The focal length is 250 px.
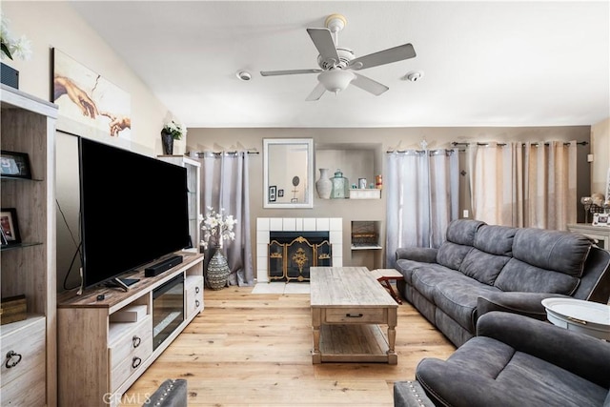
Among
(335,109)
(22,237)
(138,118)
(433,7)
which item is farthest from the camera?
(335,109)

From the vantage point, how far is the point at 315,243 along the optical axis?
4.02 meters

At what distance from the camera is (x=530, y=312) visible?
1.77 m

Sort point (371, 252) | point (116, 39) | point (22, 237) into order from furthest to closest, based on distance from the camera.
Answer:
point (371, 252) > point (116, 39) > point (22, 237)

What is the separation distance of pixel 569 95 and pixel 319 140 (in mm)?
3269

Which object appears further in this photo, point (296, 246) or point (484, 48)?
point (296, 246)

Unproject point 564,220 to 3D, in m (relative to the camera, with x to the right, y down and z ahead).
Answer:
(3.90, 0.26, 3.83)

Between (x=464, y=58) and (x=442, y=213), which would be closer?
(x=464, y=58)

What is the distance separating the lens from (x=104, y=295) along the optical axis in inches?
65.3

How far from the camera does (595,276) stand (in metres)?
1.84

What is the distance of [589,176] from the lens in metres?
3.95

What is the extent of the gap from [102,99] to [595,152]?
256 inches

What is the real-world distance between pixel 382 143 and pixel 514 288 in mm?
2600

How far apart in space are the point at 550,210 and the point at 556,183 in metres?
0.41

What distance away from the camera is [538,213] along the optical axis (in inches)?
152

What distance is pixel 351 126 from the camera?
4102mm

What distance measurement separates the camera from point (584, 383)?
117cm

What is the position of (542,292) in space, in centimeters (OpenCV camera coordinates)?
(190, 71, 204)

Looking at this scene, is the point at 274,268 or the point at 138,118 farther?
the point at 274,268

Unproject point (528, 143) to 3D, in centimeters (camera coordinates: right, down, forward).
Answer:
(342, -92, 390)

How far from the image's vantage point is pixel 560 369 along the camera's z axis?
1.25m

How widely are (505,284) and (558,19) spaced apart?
2287 millimetres

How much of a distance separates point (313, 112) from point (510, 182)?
3202 millimetres
